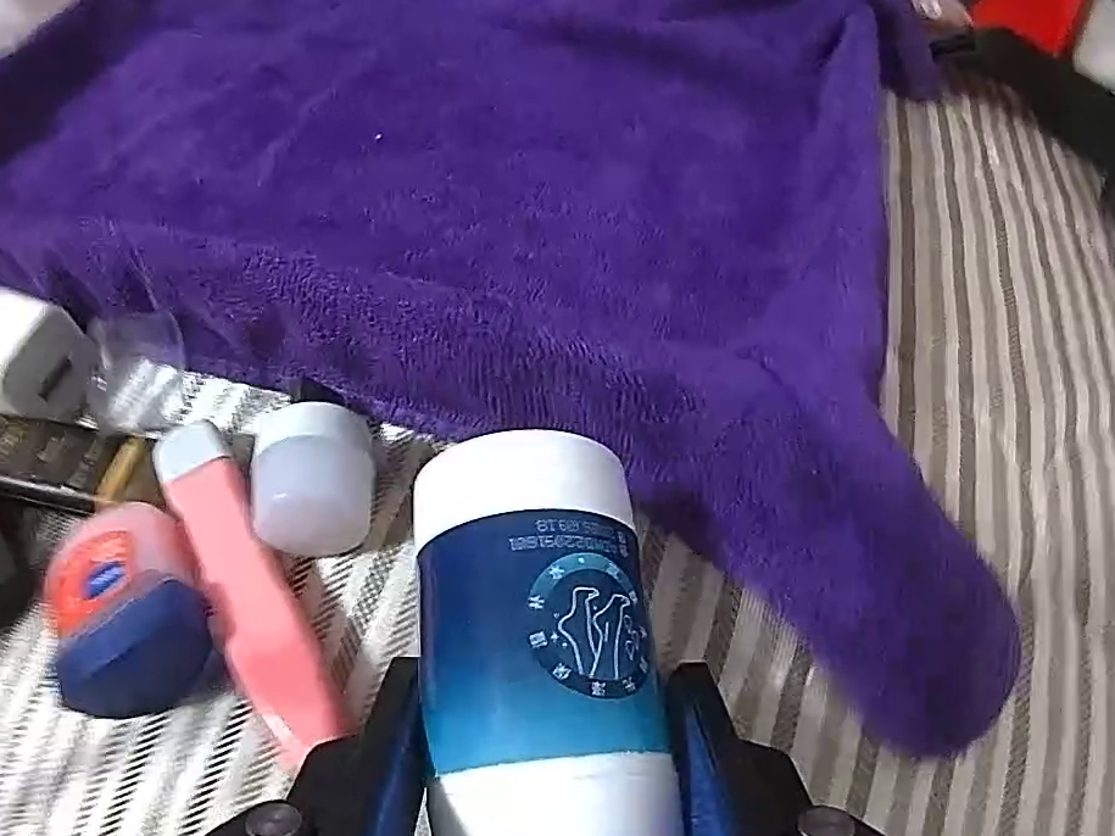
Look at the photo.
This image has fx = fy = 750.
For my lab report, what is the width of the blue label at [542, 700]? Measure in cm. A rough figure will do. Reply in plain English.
The blue label at [542, 700] measures 3 cm across.
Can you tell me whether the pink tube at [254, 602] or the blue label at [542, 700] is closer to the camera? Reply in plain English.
From the camera's viewpoint, the closer of the pink tube at [254, 602] and the blue label at [542, 700] is the blue label.
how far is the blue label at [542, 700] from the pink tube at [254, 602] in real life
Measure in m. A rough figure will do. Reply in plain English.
Taking depth into account, the pink tube at [254, 602] and the blue label at [542, 700] are 0.06 m apart.
